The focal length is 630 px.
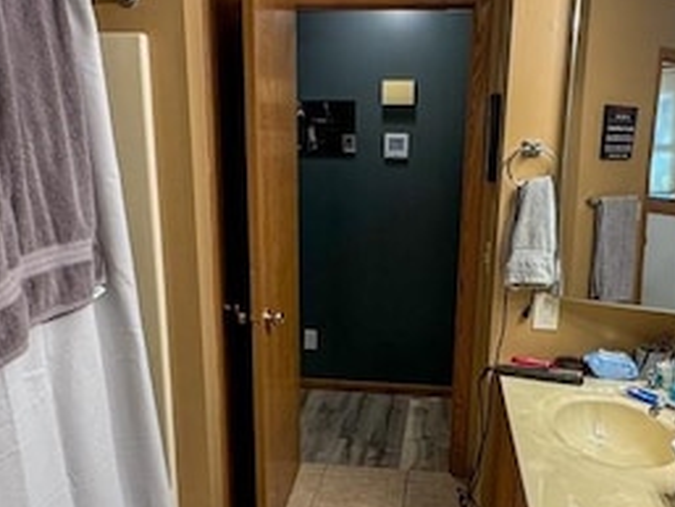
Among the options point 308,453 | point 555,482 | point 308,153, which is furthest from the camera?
point 308,153

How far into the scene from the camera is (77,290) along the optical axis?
150 cm

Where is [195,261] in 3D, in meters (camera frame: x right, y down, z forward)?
(-0.44, 0.04, 2.04)

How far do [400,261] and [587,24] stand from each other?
6.63 feet

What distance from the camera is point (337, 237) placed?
3809 mm

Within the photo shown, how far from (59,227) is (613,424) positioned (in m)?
1.51

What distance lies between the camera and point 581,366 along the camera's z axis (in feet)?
6.48

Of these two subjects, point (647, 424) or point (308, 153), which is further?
point (308, 153)

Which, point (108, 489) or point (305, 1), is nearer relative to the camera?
point (108, 489)

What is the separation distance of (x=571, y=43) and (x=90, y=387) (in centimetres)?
167

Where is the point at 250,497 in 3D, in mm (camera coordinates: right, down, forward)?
(-364, 1066, 2635)

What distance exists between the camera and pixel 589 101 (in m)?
1.93

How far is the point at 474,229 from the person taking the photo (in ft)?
8.76

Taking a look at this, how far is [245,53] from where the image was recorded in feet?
6.71

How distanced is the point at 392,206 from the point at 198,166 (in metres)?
1.85

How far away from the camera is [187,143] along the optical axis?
198 cm

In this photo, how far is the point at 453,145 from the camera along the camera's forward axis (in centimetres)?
358

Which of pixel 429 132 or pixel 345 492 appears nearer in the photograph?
pixel 345 492

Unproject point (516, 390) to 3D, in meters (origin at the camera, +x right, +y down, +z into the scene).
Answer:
(0.54, 0.42, 1.82)

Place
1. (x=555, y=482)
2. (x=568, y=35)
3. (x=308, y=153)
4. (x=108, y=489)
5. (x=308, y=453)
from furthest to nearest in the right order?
(x=308, y=153)
(x=308, y=453)
(x=568, y=35)
(x=108, y=489)
(x=555, y=482)

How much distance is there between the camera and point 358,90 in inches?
144

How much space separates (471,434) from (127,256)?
5.86 feet

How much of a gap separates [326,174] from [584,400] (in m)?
2.34
